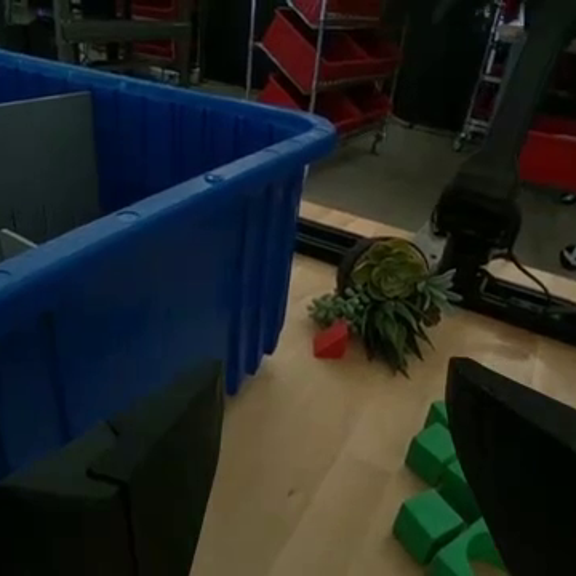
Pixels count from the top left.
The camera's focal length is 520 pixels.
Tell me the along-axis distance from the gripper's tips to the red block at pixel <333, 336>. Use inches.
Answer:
14.8 in.
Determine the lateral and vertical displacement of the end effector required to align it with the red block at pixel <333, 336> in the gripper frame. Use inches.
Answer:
Right: 1.1 in, down: 6.4 in.
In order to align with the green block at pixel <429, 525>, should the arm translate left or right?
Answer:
Right.
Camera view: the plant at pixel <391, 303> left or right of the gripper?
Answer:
Right.
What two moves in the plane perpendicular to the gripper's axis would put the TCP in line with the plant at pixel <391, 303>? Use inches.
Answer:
Right: 3.4 in, down: 5.2 in.
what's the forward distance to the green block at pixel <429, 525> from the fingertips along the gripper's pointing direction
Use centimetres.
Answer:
16.2 cm.
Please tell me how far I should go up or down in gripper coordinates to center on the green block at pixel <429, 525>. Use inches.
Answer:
Down: 7.7 in.
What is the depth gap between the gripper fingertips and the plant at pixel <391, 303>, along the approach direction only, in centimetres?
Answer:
38.8 cm.
